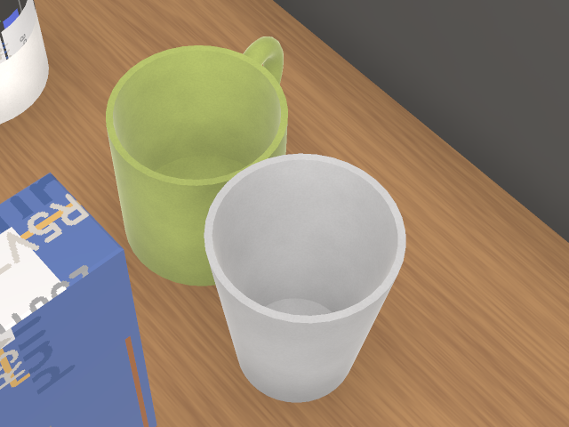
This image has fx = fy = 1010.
measured depth of the cup @ [302, 265] (millimeters): 444
pixel [28, 252] depth (millimeters): 265
more distant of pixel [142, 176] / pixel [3, 119]: pixel [3, 119]
the mug @ [190, 138] depth estimate (millimeters): 495
pixel [115, 253] or pixel [159, 276] in front: pixel [115, 253]
